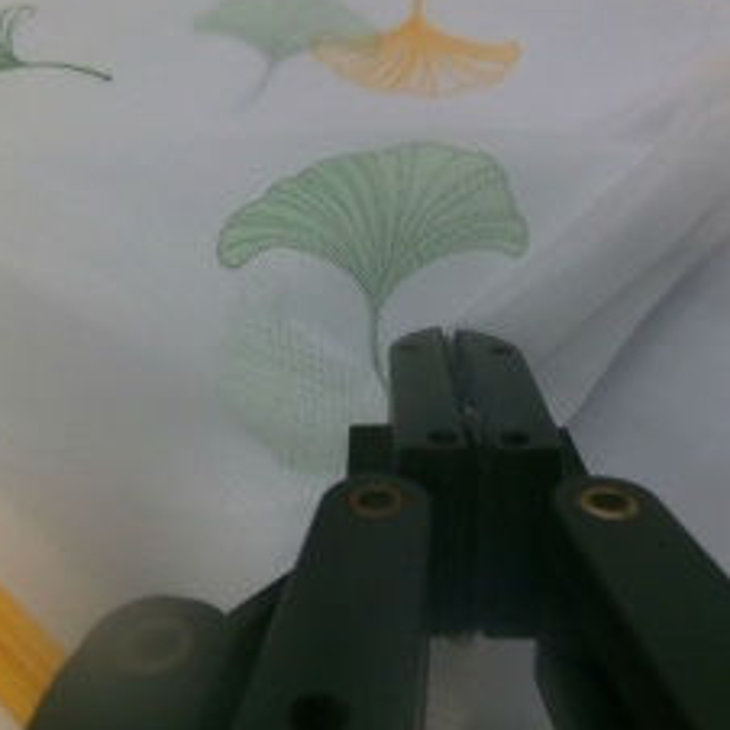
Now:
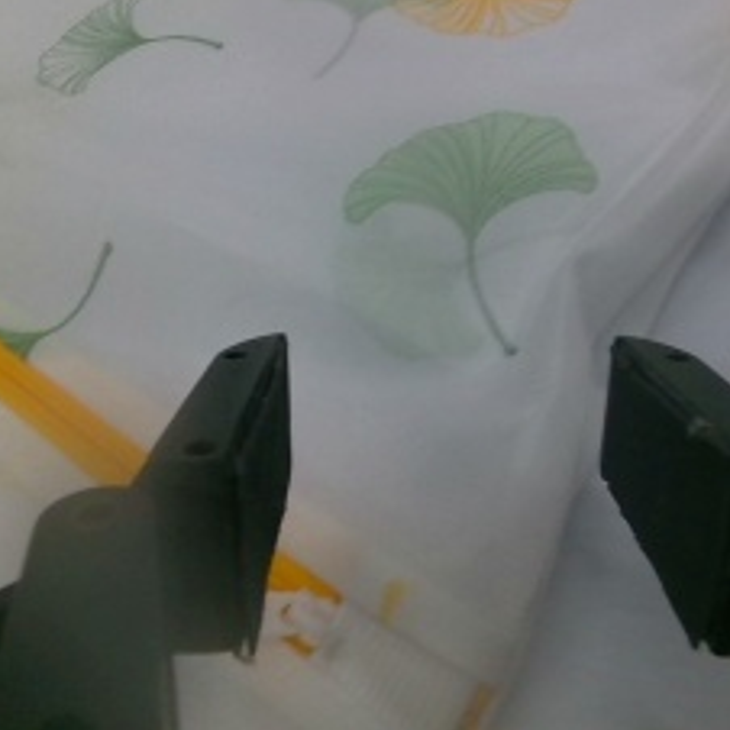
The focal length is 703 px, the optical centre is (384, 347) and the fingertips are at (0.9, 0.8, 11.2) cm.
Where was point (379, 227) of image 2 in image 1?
[262, 281]
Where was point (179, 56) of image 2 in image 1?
[58, 84]
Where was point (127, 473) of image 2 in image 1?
out of view
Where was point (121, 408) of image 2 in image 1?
out of view
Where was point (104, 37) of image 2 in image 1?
out of view
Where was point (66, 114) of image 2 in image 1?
out of view
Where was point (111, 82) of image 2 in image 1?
out of view
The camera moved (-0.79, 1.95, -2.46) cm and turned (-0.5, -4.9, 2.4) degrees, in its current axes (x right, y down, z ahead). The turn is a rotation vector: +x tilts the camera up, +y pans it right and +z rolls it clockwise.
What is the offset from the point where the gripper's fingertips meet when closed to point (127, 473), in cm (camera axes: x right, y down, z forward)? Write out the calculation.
Match in image 1: out of view, so can't triangulate
Estimated depth ~ 13.9 cm
Right of the camera = (x - centre x) * depth / focal length = (127 - 384) * 13.9 / 703 = -5.1 cm
Down from the camera = (y - centre y) * depth / focal length = (473 - 347) * 13.9 / 703 = 2.5 cm
From the fingertips = (right, down, depth) - fingertips = (-5.1, 2.5, 13.9) - (0.9, 0.8, 11.2) = (-6.0, 1.7, 2.7) cm
Between the fingers? no
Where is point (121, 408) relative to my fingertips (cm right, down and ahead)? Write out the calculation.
Match in image 1: out of view, so can't triangulate
Estimated depth ~ 15.4 cm
Right of the camera = (x - centre x) * depth / focal length = (121 - 384) * 15.4 / 703 = -5.8 cm
Down from the camera = (y - centre y) * depth / focal length = (408 - 347) * 15.4 / 703 = 1.3 cm
From the fingertips = (right, down, depth) - fingertips = (-5.8, 1.3, 15.4) - (0.9, 0.8, 11.2) = (-6.7, 0.5, 4.2) cm
Between the fingers? no
